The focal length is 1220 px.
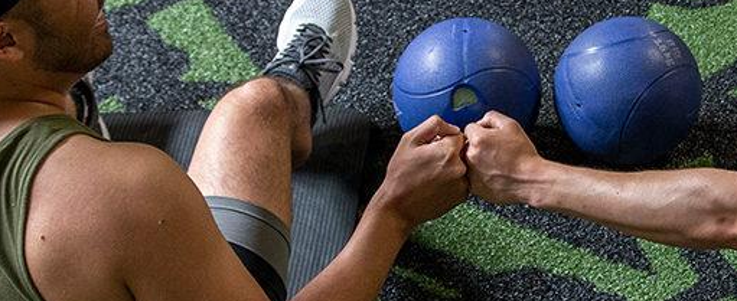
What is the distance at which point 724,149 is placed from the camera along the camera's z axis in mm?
2621

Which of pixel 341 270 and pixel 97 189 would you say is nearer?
pixel 97 189

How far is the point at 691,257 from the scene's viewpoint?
2.45 meters

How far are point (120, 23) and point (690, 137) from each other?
1.40 m

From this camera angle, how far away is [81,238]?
62.3 inches

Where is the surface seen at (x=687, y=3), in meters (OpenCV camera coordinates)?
(0.78, -0.36, 2.92)

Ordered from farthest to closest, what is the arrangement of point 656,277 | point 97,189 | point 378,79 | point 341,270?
point 378,79, point 656,277, point 341,270, point 97,189

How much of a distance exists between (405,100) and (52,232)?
3.49ft

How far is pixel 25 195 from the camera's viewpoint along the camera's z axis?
161 cm

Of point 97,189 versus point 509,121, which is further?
point 509,121

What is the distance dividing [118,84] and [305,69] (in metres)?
0.54

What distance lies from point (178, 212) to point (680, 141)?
1369 millimetres

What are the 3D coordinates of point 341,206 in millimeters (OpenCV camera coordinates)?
(-53, 115, 2555)

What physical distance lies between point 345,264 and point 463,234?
1.91 ft

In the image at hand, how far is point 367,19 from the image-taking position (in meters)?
3.02

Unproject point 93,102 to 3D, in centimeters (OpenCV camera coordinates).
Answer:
(-52, -9, 247)

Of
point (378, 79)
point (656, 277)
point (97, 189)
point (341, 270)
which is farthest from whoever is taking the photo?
point (378, 79)

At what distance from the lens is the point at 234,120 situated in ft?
7.86

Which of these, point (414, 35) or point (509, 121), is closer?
point (509, 121)

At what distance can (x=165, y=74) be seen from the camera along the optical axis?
2.96 meters

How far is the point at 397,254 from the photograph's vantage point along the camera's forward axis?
2.32 metres

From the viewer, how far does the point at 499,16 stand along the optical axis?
2.96 metres

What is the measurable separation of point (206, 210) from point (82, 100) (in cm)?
82
